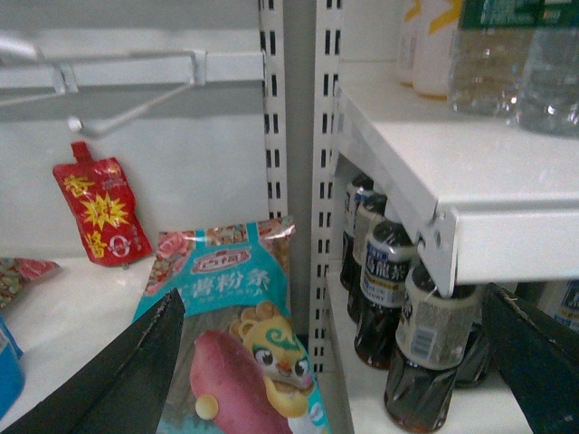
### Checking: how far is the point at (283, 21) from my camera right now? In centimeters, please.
44

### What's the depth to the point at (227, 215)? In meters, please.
0.54

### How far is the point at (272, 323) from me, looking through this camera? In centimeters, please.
37

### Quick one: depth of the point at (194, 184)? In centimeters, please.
52

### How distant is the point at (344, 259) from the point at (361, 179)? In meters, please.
0.13

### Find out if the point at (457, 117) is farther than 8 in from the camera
Yes

